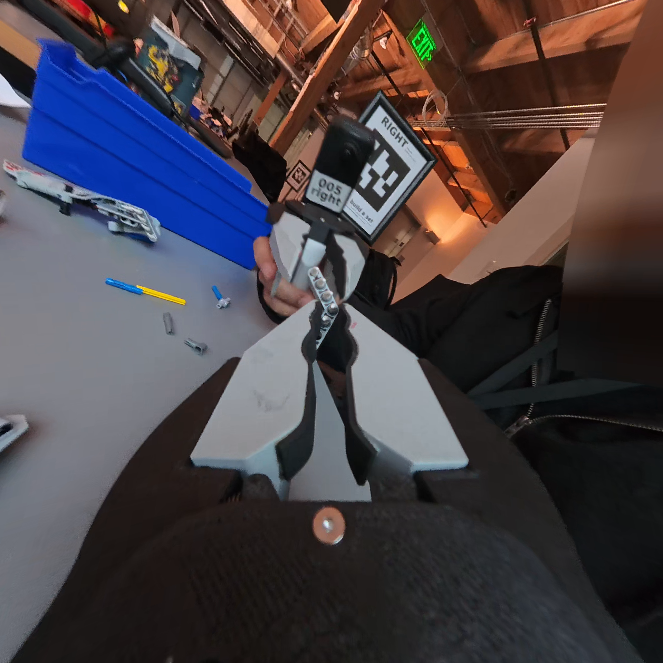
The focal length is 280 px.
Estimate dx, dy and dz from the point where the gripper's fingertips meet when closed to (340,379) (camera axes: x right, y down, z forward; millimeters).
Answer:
(14, 85, 254)

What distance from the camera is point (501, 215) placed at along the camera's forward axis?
4.54 m

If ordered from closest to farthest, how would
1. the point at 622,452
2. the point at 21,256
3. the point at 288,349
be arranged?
the point at 288,349, the point at 21,256, the point at 622,452

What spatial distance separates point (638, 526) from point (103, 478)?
333 mm

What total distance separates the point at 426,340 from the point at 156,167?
407 mm

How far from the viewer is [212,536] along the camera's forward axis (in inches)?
1.90

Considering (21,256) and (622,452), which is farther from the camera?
(622,452)

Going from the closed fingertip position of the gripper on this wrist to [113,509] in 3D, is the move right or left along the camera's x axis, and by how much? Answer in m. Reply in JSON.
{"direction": "left", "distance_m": 0.043}

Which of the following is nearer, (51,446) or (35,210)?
(51,446)

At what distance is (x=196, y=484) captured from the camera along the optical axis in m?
0.06

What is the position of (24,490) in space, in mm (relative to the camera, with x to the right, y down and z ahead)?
(-111, 58, 101)

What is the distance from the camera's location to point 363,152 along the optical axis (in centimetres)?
25.0

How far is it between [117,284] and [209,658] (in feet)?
0.80

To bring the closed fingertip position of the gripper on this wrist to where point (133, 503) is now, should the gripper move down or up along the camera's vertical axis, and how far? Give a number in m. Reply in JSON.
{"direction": "down", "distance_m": 0.050}

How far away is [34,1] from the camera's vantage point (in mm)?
613

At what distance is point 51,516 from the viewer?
0.10 m

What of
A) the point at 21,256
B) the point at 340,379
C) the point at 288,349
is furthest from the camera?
the point at 340,379

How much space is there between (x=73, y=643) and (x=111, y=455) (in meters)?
0.11

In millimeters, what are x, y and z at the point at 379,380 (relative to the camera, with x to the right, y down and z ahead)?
(15, 15, 86)

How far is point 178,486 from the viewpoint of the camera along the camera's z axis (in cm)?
5.9

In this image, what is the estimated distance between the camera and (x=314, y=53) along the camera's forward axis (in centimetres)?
484.5

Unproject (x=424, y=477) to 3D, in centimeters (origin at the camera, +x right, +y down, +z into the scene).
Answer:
(2.1, 3.2, 6.2)

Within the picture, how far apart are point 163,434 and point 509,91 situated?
481.7 centimetres

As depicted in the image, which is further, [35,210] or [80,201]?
[80,201]

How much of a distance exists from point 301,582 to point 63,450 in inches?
5.18

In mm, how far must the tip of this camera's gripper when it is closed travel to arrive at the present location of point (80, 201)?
267

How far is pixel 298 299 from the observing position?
0.28 m
